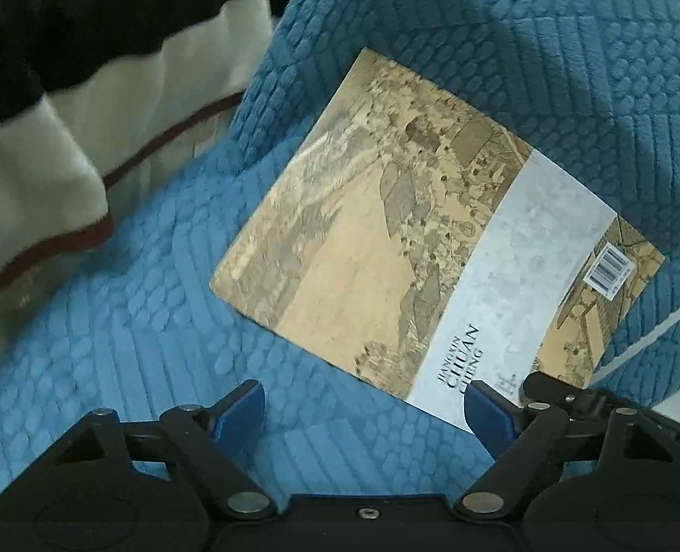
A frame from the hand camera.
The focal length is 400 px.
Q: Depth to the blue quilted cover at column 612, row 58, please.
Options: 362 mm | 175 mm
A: 175 mm
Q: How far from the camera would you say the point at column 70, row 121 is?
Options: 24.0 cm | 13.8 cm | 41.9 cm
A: 13.8 cm
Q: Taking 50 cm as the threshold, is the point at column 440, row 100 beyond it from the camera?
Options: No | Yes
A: No
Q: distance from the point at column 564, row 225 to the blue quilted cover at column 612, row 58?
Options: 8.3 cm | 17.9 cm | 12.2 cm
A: 12.2 cm
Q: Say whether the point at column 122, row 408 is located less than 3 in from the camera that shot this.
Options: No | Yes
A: No
